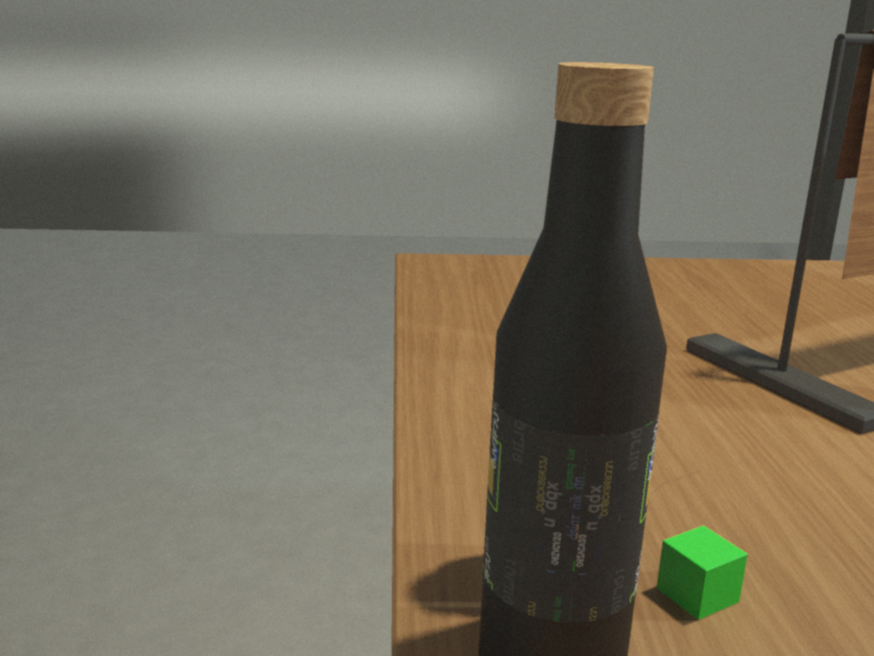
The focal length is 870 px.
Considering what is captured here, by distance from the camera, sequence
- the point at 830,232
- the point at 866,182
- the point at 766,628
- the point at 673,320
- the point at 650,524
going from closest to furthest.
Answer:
the point at 766,628
the point at 650,524
the point at 866,182
the point at 673,320
the point at 830,232

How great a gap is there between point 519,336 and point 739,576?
176 millimetres

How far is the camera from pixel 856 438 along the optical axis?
551 mm

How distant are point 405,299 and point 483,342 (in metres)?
0.12

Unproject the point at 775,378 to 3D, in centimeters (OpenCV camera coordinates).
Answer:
(23.7, 3.6, 61.2)

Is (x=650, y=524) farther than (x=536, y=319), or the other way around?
(x=650, y=524)

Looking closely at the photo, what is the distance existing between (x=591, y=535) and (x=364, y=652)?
1.50m

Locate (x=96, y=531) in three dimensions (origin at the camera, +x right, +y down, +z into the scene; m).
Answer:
(-0.796, 0.476, 2.042)

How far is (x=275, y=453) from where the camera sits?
242.2 cm

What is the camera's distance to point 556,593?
1.021ft

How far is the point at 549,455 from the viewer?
11.61 inches

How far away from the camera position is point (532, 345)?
28.9 cm

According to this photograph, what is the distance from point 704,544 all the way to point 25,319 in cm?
344.4

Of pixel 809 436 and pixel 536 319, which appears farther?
pixel 809 436

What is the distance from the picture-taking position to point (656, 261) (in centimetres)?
93.8

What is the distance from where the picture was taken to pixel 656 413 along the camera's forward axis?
304 mm

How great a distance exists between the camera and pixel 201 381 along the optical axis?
287.3 cm

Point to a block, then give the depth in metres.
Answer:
(701, 571), 0.374 metres
